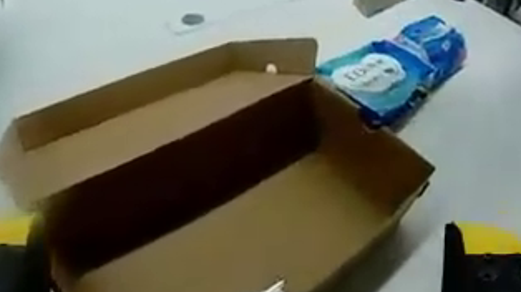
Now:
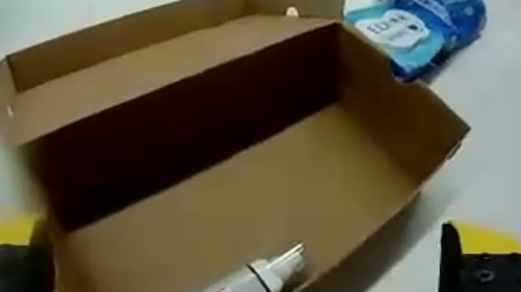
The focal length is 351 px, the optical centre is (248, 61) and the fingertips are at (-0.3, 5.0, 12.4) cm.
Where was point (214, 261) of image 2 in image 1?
out of view
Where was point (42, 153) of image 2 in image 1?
[52, 208]
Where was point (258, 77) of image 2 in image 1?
[238, 134]
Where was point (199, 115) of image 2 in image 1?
[189, 170]
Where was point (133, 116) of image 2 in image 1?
[132, 174]
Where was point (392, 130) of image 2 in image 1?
[364, 174]
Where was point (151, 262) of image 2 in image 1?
out of view
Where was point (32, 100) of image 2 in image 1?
[39, 159]
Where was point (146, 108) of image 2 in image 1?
[144, 167]
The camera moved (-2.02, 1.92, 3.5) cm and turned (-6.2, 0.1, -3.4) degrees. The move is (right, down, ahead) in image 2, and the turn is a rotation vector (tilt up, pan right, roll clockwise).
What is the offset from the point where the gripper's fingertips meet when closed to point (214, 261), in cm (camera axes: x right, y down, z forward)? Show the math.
In image 1: out of view, so can't triangulate
Estimated depth ≈ 22.4 cm
Right of the camera ≈ -2.5 cm
Down from the camera ≈ 14.5 cm
Offset = (right, down, depth) − fingertips = (-2.5, 14.5, 22.4) − (-0.3, 5.0, 12.4) = (-2.2, 9.5, 10.0) cm
Between the fingers? no
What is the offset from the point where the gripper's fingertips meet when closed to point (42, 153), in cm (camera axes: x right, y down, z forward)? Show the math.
In image 1: (52, 208)
Lens distortion: too large to triangulate
Estimated depth ≈ 19.4 cm
Right of the camera ≈ -13.4 cm
Down from the camera ≈ 6.0 cm
Offset = (right, down, depth) − fingertips = (-13.4, 6.0, 19.4) − (-0.3, 5.0, 12.4) = (-13.1, 1.0, 7.0) cm
Between the fingers? no
